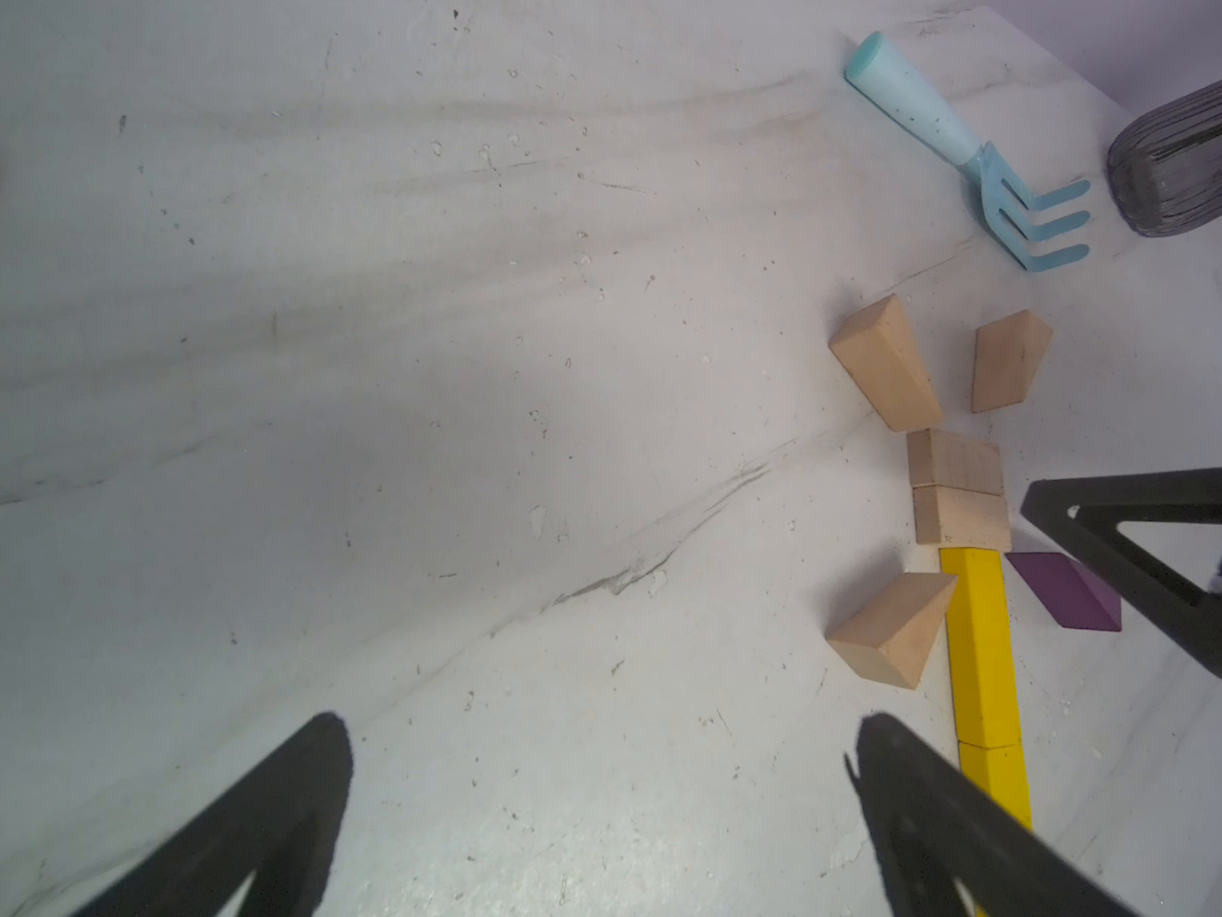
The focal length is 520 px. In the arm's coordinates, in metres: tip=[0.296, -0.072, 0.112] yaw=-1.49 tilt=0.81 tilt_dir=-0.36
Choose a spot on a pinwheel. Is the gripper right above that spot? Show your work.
Pinwheel: pixel (954, 507)
Going straight down, the gripper lands at: (497, 671)
Gap right in the picture ~ 0.239 m
Gap up in the picture ~ 0.064 m
Picture right, in the arm's axes = (cos(yaw), sin(yaw)) = (cos(-1.49), sin(-1.49)) = (0.081, -0.997)
Picture up, in the arm's axes = (-sin(yaw), cos(yaw)) = (0.997, 0.081)
Move = gap right * picture right + gap up * picture up = 0.239 * (0.081, -0.997) + 0.064 * (0.997, 0.081) = (0.083, -0.233) m
New position = tip + move = (0.296, -0.072) + (0.083, -0.233) = (0.379, -0.305) m
Distance to move = sqrt(0.083**2 + (-0.233)**2) = 0.247 m
Lined up (within 0.02 m)? 0.247 >= 0.02, so no
